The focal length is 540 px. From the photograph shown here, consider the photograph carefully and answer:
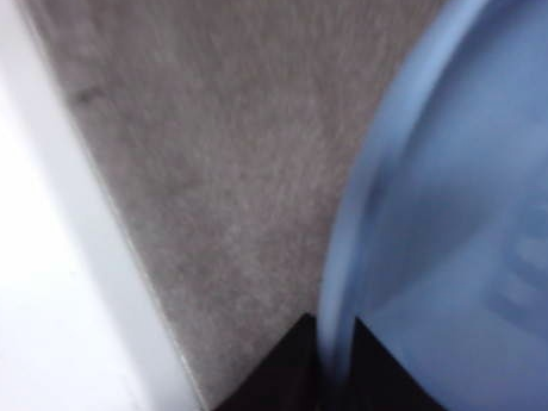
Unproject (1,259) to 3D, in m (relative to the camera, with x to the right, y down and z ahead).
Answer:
(-0.087, 0.017, 0.183)

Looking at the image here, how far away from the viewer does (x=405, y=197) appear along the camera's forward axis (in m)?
0.14

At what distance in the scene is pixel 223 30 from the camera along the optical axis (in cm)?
19.2

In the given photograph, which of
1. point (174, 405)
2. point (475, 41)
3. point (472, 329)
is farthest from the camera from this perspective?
point (174, 405)

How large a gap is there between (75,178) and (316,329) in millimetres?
111

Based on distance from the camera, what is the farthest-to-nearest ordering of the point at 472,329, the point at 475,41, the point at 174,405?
the point at 174,405
the point at 472,329
the point at 475,41

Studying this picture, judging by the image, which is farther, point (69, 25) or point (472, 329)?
point (69, 25)

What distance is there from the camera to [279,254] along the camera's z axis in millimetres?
188

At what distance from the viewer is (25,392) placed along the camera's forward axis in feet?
0.60

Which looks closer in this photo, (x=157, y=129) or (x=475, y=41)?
(x=475, y=41)

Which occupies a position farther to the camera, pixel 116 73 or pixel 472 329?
pixel 116 73

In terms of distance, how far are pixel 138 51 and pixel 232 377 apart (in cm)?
11.6

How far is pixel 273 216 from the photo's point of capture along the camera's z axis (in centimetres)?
18.9

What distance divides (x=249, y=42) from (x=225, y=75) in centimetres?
1.5

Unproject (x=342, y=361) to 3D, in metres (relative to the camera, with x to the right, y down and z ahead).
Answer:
(0.013, 0.030, 0.103)

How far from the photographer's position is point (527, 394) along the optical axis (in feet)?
0.56

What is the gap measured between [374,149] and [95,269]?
0.10 m

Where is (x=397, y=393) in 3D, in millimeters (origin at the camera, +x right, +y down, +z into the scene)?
(19, 30, 83)

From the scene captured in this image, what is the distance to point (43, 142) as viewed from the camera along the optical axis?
0.19 m

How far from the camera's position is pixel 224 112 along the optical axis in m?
0.19

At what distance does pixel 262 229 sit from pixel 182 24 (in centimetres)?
7.7

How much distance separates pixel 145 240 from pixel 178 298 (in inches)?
0.89

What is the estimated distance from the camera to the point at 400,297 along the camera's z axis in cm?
14.6
